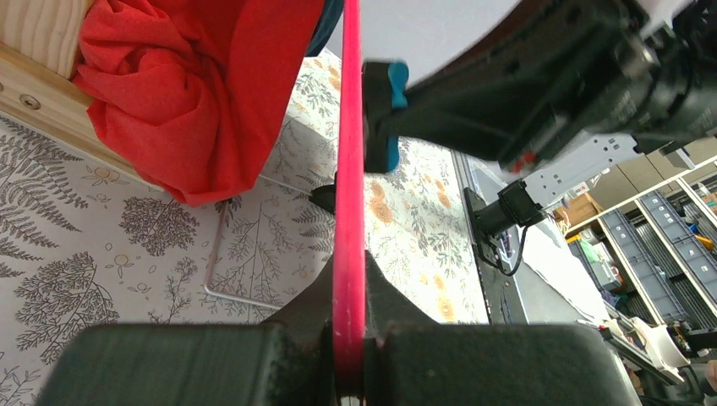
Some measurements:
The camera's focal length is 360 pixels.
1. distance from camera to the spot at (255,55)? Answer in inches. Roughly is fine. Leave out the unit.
12
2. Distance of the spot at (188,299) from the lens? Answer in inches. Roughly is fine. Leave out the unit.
12
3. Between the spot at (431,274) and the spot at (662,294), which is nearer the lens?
spot at (431,274)
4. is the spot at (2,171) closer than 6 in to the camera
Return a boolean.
False
